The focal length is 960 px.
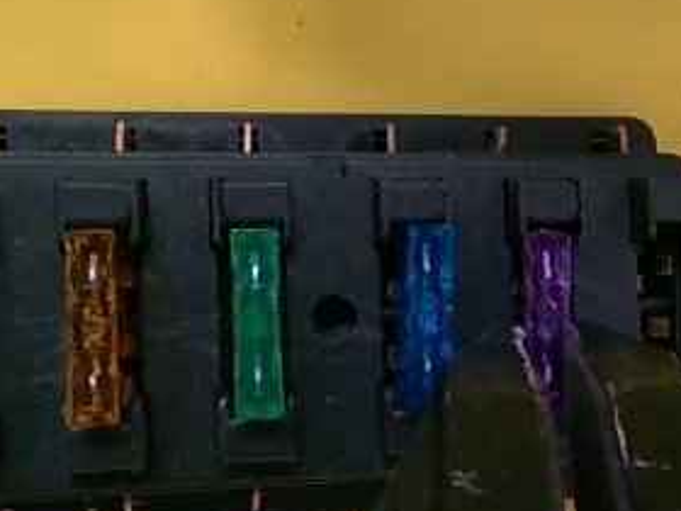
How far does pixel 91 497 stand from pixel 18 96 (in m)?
0.056

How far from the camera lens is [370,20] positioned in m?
0.137

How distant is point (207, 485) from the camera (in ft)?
0.365

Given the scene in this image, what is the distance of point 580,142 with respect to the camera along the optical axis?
12.7cm

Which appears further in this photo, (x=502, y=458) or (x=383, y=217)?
(x=383, y=217)

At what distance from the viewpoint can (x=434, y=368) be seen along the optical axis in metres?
0.111

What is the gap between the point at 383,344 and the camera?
0.114 m

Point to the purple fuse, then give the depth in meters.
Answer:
(546, 283), 0.111 meters

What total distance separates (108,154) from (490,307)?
4.8 cm

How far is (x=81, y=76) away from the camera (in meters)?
0.135

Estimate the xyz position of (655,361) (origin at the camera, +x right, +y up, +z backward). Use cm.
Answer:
(2.9, -1.0, -8.4)

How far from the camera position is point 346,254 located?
114 millimetres

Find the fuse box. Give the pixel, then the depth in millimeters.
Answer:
(290, 324), 113 millimeters

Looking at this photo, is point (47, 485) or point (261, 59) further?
point (261, 59)

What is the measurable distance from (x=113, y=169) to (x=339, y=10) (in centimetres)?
4.3

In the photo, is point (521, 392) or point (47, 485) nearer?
point (521, 392)

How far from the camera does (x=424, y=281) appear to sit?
11.2cm

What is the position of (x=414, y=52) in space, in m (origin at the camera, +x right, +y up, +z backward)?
(0.011, 0.029, -0.137)
